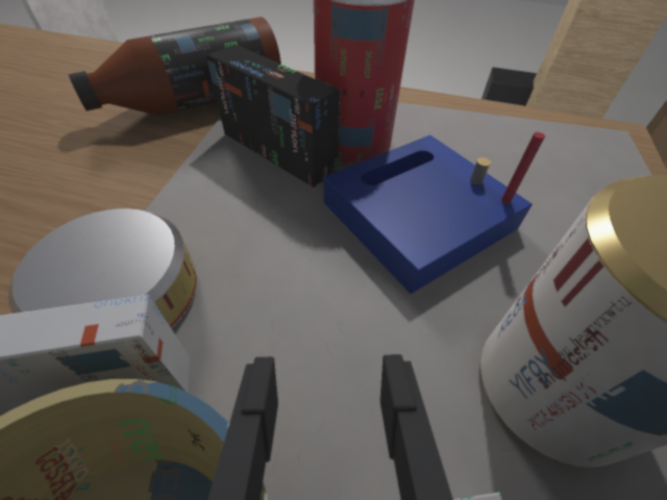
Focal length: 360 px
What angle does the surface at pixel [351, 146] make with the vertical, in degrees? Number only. 0
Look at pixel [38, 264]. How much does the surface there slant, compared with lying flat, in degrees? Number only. 0
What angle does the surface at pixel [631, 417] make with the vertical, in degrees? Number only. 0
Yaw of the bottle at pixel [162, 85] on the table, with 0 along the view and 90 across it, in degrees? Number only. 57
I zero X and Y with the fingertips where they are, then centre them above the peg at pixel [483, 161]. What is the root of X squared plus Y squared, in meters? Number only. 0.189
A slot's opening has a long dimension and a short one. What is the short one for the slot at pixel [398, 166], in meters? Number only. 0.015
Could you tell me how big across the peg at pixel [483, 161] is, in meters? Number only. 0.009
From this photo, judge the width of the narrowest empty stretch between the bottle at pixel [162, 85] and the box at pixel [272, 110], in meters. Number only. 0.030
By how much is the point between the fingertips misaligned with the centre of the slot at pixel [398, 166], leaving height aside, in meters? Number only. 0.180
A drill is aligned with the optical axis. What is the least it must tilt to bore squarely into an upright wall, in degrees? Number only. 50
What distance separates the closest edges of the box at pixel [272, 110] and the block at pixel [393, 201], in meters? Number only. 0.018
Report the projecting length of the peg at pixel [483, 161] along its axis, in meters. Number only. 0.016
